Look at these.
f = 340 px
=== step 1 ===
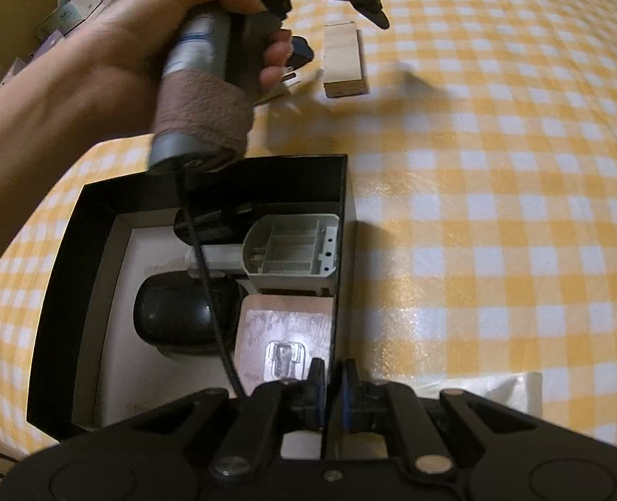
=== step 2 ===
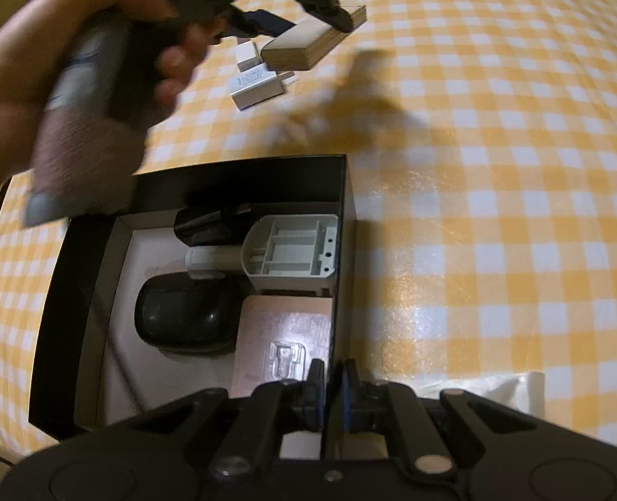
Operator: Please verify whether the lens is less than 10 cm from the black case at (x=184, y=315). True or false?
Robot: false
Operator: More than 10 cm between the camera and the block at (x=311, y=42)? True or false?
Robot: true
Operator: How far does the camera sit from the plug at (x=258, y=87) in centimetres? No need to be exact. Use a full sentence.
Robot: The plug at (x=258, y=87) appears at a camera distance of 30 cm.
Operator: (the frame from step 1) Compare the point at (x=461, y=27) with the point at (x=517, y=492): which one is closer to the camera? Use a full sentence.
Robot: In the comparison between the point at (x=461, y=27) and the point at (x=517, y=492), the closer to the camera is the point at (x=517, y=492).
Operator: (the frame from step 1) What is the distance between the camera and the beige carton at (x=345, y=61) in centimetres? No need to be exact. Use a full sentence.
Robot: From where the picture was taken, the beige carton at (x=345, y=61) is about 28 cm away.
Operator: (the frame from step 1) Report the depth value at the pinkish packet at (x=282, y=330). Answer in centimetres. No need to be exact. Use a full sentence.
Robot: The picture puts the pinkish packet at (x=282, y=330) at a depth of 19 cm.
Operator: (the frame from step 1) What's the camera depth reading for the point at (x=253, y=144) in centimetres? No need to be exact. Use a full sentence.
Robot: The depth of the point at (x=253, y=144) is 29 cm.
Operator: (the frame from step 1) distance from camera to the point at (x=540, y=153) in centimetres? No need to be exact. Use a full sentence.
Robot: The point at (x=540, y=153) lies at roughly 21 cm from the camera.
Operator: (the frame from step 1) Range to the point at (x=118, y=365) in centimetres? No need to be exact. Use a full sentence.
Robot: The camera depth at the point at (x=118, y=365) is 22 cm.
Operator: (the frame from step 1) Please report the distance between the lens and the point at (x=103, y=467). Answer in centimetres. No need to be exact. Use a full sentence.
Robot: The distance from the camera to the point at (x=103, y=467) is 5 cm.
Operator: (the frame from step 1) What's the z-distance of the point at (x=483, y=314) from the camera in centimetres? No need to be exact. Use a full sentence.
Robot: From the lens, the point at (x=483, y=314) is about 19 cm away.
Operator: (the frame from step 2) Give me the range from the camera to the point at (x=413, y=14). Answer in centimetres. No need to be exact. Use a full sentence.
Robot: The camera sees the point at (x=413, y=14) at a depth of 31 cm.
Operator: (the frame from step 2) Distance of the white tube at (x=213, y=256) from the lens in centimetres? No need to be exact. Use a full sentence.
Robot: The white tube at (x=213, y=256) appears at a camera distance of 22 cm.
